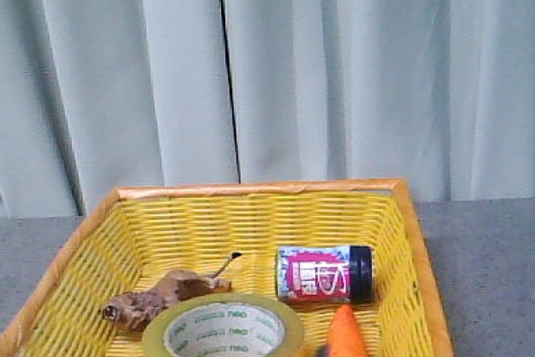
If a scanner bar swept this photo starting at its right side, which would it pass over later, the tape at <219, 335> or the orange carrot at <347, 353>?
=> the tape
Which would a vertical shutter slit moving right-to-left across the frame expose last, the tape at <219, 335> or the pink-labelled can at <311, 273>?
=> the tape
To crop the orange carrot at <347, 353> out of the photo while keeping the pink-labelled can at <311, 273>, which edge should you trim from: bottom or top?
=> bottom
If a scanner read this picture from top to bottom, which of the pink-labelled can at <311, 273> or the tape at <219, 335> would get scanned first?
=> the pink-labelled can
